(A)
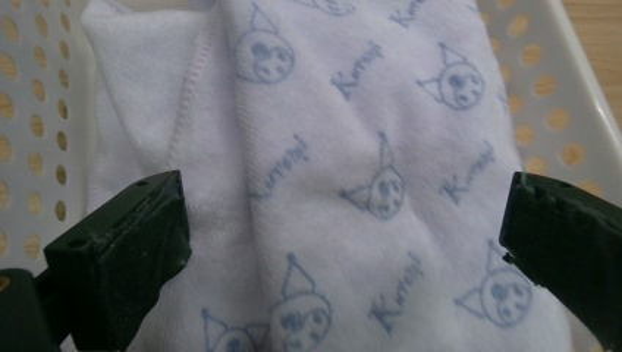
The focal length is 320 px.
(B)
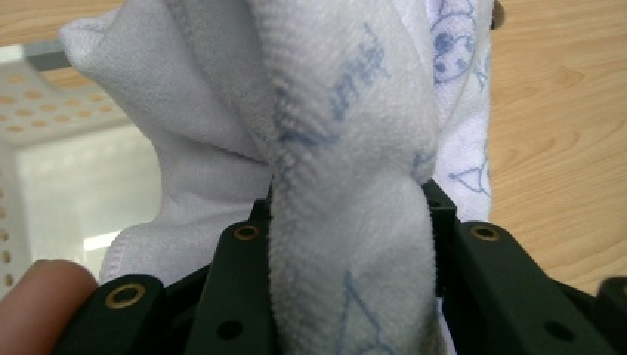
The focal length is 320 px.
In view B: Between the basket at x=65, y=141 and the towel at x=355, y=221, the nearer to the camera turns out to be the towel.
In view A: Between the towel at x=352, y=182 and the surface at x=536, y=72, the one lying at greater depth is the surface at x=536, y=72.
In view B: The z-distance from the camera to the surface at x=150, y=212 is 0.245 m.
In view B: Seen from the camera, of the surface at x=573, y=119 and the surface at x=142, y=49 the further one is the surface at x=573, y=119.
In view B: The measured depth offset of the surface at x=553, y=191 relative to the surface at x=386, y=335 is 0.257 m.
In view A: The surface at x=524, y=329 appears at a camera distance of 0.112 m.
